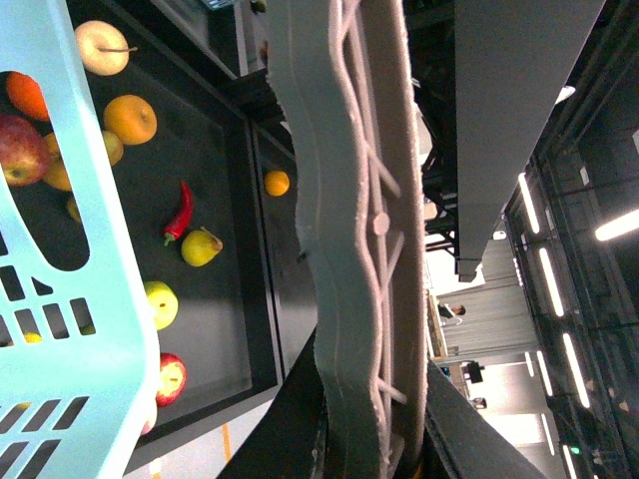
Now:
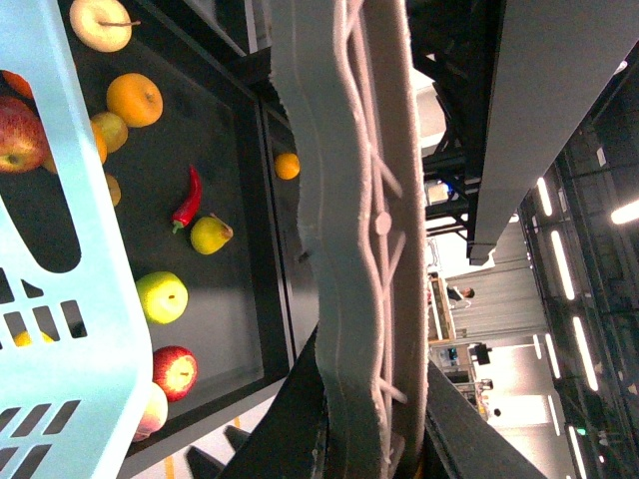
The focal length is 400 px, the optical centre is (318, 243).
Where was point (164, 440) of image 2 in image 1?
[153, 443]
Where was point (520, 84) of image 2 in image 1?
[479, 106]
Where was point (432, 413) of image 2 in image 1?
on the gripper
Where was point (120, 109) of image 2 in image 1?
[116, 127]
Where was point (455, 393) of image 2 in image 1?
on the gripper
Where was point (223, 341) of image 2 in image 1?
[212, 351]
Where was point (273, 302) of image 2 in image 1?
[261, 314]
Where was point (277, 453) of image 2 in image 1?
on the gripper
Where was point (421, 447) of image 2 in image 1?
on the gripper
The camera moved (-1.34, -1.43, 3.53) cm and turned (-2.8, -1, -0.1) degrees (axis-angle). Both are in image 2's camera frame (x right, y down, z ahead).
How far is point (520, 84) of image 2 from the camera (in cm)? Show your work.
In image 1: (479, 106)
Lens distortion: small
With the camera's turn undone = (479, 106) rotated by (2.8, 1, 0.1) degrees = (490, 83)
Parallax in x = 490 - 520 = -30 px
Pixels from centre = 490 - 318 = 172 px
Depth = (focal length · move right - pixels from centre · move ahead) / parallax = (400 · (-1.34) - 172 · 3.53) / (-30) = (-536 - 607.16) / (-30) = -1143.16 / (-30) = 38.1 cm
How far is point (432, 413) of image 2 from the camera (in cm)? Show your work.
In image 1: it moves with the camera, so can't triangulate
Depth by eye ≈ 6.9 cm
